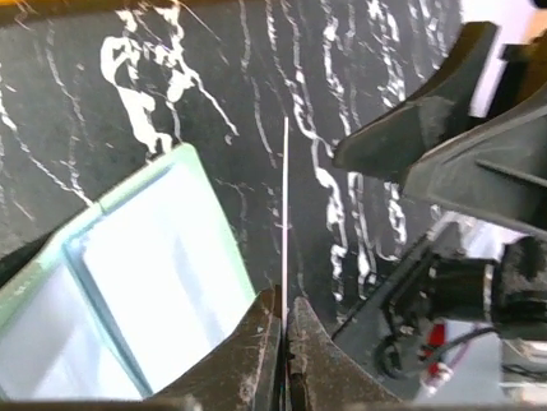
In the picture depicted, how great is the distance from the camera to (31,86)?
212mm

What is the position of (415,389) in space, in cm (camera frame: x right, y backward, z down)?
(13.5, -51.3, 17.6)

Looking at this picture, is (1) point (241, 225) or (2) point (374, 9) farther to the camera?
(2) point (374, 9)

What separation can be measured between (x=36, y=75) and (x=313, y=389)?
18.2cm

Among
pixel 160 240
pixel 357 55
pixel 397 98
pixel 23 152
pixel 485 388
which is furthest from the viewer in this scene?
pixel 485 388

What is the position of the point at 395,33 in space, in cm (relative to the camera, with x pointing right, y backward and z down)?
(10.9, -49.4, -15.2)

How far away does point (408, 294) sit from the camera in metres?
0.485

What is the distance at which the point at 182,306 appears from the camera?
254 millimetres

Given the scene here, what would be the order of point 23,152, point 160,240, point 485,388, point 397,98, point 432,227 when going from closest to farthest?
point 23,152 → point 160,240 → point 397,98 → point 432,227 → point 485,388

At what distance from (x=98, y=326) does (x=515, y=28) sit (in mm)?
627

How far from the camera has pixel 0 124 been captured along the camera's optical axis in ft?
0.664

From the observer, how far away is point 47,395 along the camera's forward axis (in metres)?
0.196

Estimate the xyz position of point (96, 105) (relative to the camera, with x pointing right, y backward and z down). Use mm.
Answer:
(-74, -236, -42)

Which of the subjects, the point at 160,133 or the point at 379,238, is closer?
the point at 160,133

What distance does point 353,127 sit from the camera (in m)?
0.425

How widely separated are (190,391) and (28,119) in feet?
0.540

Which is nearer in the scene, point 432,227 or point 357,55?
point 357,55

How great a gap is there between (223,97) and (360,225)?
0.173 meters

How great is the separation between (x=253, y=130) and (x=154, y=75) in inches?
2.97

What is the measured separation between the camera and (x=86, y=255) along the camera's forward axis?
216 mm

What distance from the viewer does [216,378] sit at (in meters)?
0.085

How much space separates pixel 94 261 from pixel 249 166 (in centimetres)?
12.4

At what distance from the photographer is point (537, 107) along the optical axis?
0.234 metres
